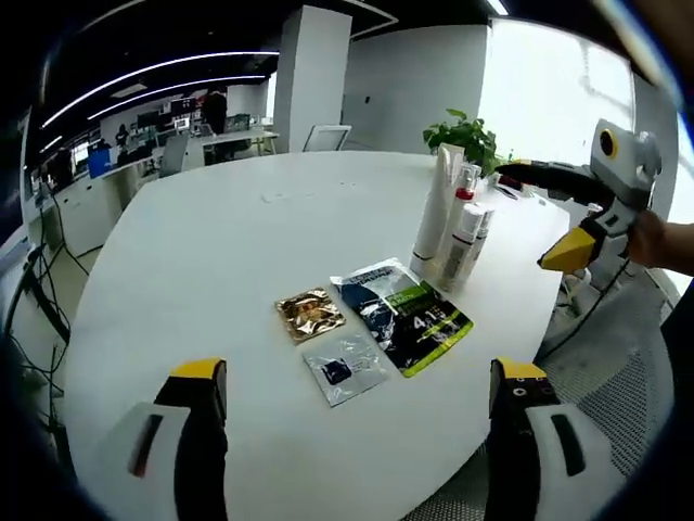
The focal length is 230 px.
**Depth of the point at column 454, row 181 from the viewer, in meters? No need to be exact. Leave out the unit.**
0.26

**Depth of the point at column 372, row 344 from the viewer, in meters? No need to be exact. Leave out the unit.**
0.23

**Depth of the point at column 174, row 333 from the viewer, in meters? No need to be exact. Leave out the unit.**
0.19

